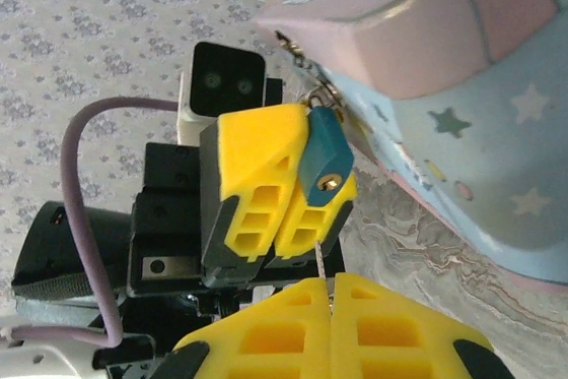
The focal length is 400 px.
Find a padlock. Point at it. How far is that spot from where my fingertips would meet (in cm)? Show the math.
Where the fingertips would meet: pixel (330, 298), depth ≈ 9.3 cm
Padlock: pixel (328, 158), depth ≈ 12.3 cm
Forward = object depth − fingertip depth = 12.3 − 9.3 = 3.0 cm
Right of the fingertips ≈ 0.0 cm
Down from the fingertips ≈ -3.2 cm
Distance = √(forward² + right² + down²) = √(3.0² + 0.0² + (-3.2)²) = 4.4 cm
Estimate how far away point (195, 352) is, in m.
0.061
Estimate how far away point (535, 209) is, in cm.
7.5
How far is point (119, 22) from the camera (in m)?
0.742
